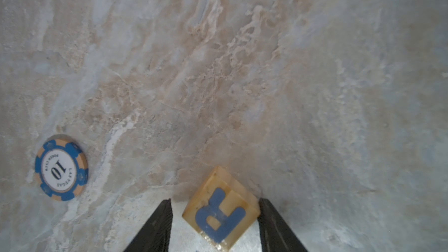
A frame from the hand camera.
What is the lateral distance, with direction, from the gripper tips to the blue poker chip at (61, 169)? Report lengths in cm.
10.2 cm to the left, approximately.
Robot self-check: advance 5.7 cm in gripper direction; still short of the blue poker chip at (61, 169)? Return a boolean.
false
